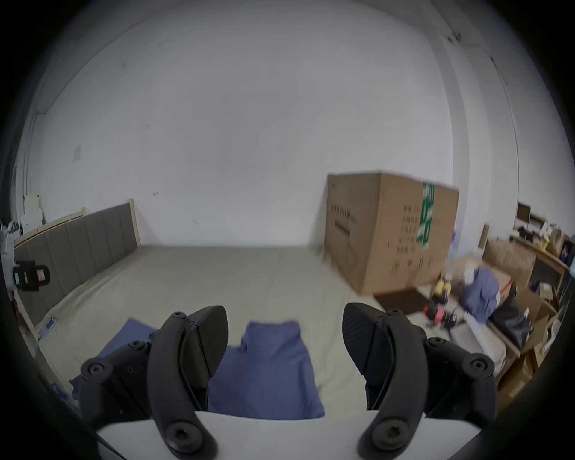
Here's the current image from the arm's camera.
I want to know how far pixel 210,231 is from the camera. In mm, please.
Approximately 1144 millimetres.
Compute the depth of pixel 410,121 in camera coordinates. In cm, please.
Approximately 97.4 centimetres.
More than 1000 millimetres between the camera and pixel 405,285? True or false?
False.
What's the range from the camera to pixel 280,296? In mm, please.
Approximately 659 millimetres.
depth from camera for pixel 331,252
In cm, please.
Approximately 107.5 centimetres.
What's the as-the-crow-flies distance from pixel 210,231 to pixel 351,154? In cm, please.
Approximately 113.5 centimetres.
